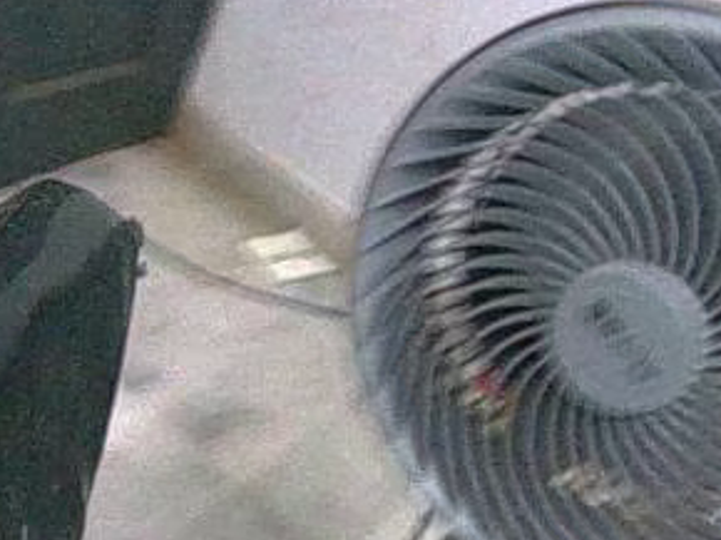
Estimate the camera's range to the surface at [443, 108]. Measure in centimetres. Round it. 42
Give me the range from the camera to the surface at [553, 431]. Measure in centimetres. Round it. 43
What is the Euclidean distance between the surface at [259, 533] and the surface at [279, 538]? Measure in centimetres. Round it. 2
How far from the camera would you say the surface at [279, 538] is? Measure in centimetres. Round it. 109
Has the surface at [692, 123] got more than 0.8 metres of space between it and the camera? No.
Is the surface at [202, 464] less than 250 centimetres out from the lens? Yes.
